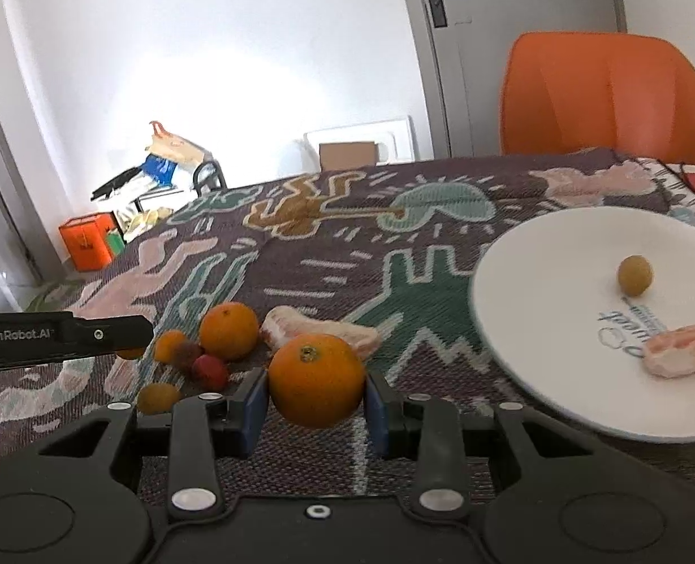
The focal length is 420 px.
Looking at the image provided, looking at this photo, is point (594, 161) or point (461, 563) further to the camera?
point (594, 161)

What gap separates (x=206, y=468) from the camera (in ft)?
0.209

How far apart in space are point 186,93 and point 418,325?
1.921m

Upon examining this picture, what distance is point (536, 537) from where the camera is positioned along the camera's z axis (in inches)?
1.81

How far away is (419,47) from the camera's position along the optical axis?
56.81 inches

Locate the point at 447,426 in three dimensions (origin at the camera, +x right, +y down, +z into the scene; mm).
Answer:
(21, 30, 84)

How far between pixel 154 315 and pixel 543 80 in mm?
697

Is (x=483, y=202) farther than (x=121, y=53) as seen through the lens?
No

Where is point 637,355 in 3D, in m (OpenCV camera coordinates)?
(0.168, 0.042, 0.199)

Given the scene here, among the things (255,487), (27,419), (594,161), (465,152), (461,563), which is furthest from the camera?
(465,152)

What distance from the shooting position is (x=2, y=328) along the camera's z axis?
4.67 inches

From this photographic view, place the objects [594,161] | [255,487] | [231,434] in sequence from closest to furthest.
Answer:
[231,434], [255,487], [594,161]

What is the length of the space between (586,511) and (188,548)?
57 mm

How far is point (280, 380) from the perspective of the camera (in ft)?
0.395

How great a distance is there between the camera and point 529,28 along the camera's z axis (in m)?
1.293

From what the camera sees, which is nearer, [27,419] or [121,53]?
[27,419]

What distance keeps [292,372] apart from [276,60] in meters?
1.784

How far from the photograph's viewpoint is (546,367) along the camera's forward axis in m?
0.206

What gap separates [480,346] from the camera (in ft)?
0.793

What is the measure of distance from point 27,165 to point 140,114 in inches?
37.93

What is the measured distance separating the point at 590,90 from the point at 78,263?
2803 millimetres

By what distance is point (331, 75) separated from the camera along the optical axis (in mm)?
1588

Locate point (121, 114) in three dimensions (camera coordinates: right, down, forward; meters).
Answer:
(-1.183, -0.890, 1.870)
